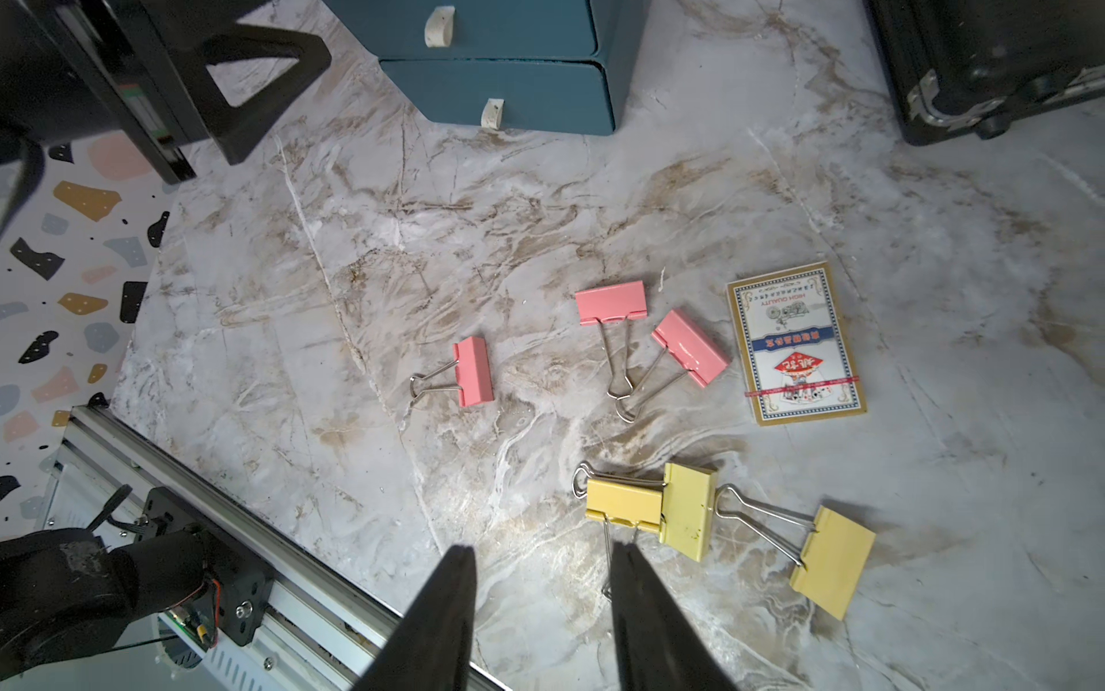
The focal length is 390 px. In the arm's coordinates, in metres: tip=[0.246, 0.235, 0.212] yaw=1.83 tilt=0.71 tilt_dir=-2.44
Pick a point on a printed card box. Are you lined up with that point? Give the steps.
Printed card box: at (794, 344)
Where the gripper would land, going straight down: (641, 467)
Offset right in the picture: about 0.098 m
Offset up in the picture: about 0.076 m
Picture right, in the arm's axes = (cos(yaw), sin(yaw)) = (cos(1.83), sin(1.83)) = (-0.256, 0.967)
Picture up, in the arm's axes = (-sin(yaw), cos(yaw)) = (-0.967, -0.256)
Move = offset right * picture right + offset up * picture up = 0.098 * (-0.256, 0.967) + 0.076 * (-0.967, -0.256) = (-0.099, 0.075) m
Goal = tip + move = (0.246, 0.235) + (-0.099, 0.075) = (0.147, 0.310) m
Length of the move = sqrt((-0.099)^2 + 0.075^2) = 0.124 m
Lined up (within 0.02 m)? 0.124 >= 0.02, so no
